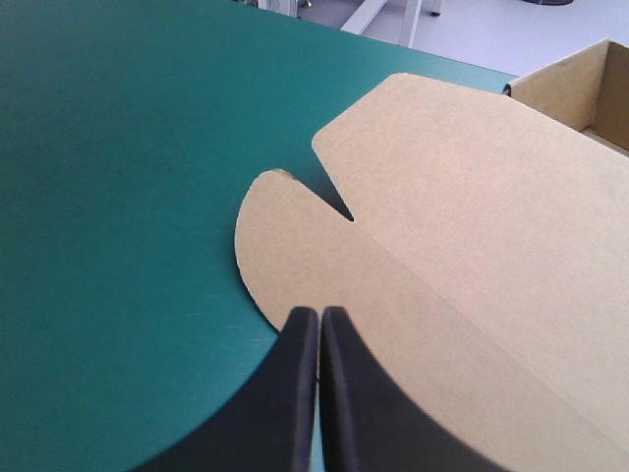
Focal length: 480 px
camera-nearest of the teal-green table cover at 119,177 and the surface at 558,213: The surface at 558,213.
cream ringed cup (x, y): Not visible.
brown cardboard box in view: Yes.
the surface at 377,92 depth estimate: 18.0 inches.
